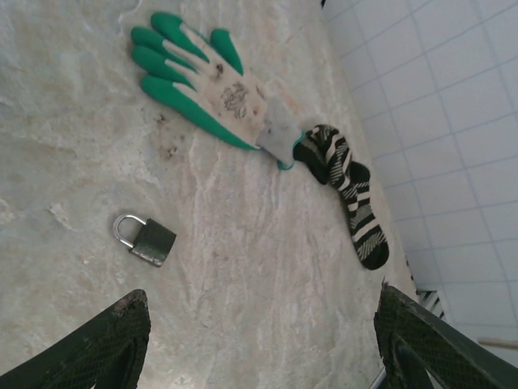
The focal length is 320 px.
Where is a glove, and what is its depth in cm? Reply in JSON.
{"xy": [198, 77], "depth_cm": 31.7}
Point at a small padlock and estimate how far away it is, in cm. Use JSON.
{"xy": [154, 242], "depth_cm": 26.1}
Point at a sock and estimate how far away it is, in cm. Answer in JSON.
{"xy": [324, 151], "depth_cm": 44.6}
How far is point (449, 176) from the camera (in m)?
0.561
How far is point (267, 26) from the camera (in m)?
0.449
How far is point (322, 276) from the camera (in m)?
0.407
